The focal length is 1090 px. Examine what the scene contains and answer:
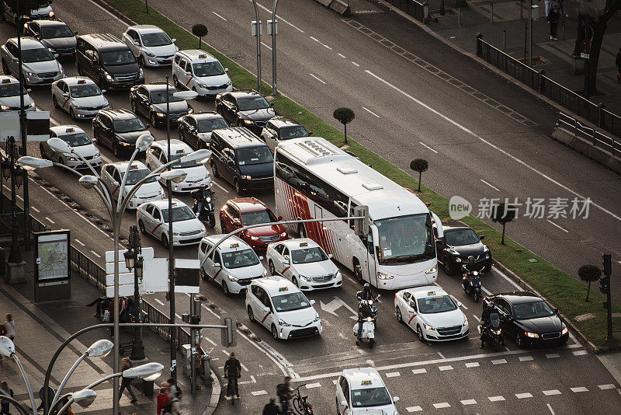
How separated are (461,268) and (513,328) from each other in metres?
5.47

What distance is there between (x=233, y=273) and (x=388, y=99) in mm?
21758

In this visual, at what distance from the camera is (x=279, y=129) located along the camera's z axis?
53188 millimetres

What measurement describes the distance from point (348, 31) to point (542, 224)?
24.4 m

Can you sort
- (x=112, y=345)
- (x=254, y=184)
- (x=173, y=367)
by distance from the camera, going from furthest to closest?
(x=254, y=184) > (x=173, y=367) > (x=112, y=345)

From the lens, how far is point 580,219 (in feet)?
161

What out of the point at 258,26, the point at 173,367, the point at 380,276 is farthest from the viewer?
the point at 258,26

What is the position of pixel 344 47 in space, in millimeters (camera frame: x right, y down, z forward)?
(2052, -9741, 66250)

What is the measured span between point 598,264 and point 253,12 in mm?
33299

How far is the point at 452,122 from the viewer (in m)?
58.2

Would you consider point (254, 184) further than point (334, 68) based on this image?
No

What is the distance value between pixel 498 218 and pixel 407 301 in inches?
303

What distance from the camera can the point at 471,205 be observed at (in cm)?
4975

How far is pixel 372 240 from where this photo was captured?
138 ft

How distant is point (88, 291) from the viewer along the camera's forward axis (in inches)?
1704

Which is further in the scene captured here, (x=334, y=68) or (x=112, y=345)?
(x=334, y=68)

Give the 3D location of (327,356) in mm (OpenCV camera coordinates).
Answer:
(610, 5194, 38094)

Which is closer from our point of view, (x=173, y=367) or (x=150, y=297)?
(x=173, y=367)

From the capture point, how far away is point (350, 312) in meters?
41.2

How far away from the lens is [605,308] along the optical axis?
41438 mm

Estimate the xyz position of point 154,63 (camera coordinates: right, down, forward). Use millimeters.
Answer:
(-8999, -8325, 63031)

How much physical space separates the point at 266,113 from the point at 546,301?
19887 millimetres

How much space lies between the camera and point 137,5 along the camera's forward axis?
70750 mm
